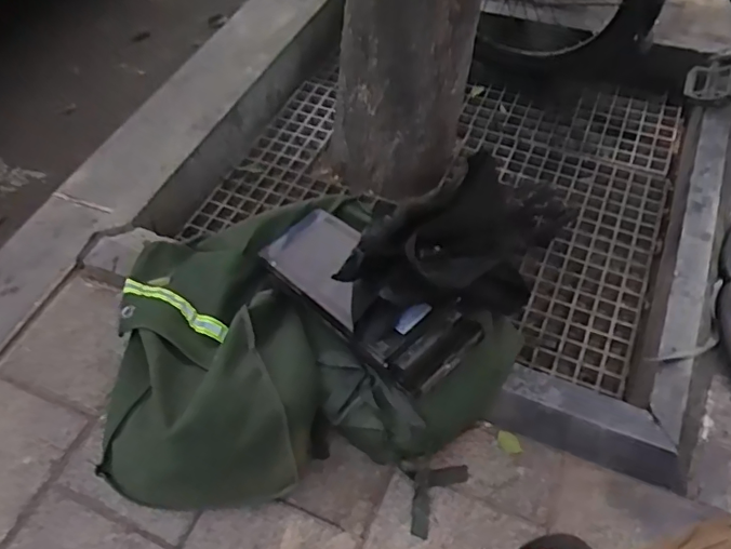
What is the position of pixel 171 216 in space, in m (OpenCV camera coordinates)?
(-0.410, -0.122, 1.267)

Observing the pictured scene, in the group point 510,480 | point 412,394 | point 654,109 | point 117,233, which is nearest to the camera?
point 412,394

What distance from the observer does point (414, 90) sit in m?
1.16

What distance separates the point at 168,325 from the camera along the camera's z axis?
948mm

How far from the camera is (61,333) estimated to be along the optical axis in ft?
3.70

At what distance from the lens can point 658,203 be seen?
1.30 meters

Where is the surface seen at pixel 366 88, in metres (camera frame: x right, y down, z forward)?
(0.001, -0.367, 1.182)

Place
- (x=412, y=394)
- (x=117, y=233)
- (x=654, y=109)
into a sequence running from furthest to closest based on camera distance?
(x=654, y=109) → (x=117, y=233) → (x=412, y=394)

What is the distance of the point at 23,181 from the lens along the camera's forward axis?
149.6cm

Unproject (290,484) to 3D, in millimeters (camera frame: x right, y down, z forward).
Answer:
(-105, 295, 841)

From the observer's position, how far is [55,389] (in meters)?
1.15

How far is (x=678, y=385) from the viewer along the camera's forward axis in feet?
3.17

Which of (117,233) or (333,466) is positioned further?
(117,233)

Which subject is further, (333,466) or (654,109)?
(654,109)

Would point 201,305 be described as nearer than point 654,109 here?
Yes

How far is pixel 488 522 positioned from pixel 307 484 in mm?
284

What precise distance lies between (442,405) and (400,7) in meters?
0.68

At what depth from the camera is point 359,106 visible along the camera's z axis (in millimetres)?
1214

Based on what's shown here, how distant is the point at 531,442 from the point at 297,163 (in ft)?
2.71

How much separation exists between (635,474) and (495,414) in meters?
0.23

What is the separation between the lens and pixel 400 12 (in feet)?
3.45

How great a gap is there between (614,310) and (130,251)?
951mm

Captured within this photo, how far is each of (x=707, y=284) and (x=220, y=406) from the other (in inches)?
34.12
